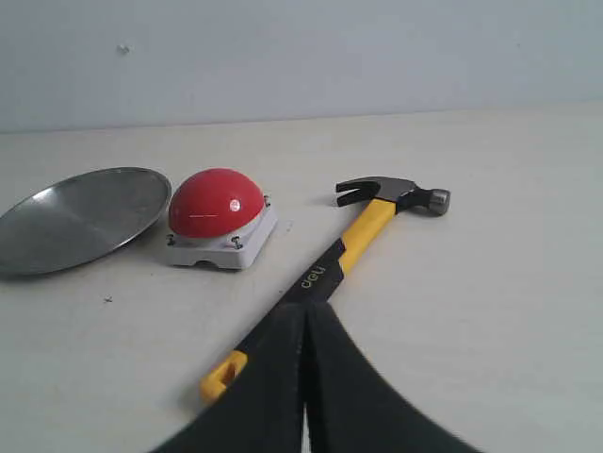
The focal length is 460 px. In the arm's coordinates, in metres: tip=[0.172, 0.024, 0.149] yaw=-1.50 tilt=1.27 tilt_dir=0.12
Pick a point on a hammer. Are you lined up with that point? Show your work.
Hammer: at (362, 231)
Where the gripper would land if lowered straight down: below the picture
Offset right in the picture ≈ 0.034 m
Offset up in the picture ≈ 0.241 m
Picture right, in the arm's axes = (cos(yaw), sin(yaw)) = (cos(-1.50), sin(-1.50)) = (0.071, -0.997)
Picture up, in the arm's axes = (-sin(yaw), cos(yaw)) = (0.997, 0.071)
Move = offset right × picture right + offset up × picture up = 0.034 × (0.071, -0.997) + 0.241 × (0.997, 0.071) = (0.243, -0.017) m
Target = tip + move = (0.172, 0.024) + (0.243, -0.017) = (0.415, 0.007) m
Distance to move = √(0.243² + (-0.017)²) = 0.244 m
Lined up (within 0.02 m)? 0.244 ≥ 0.02, so no
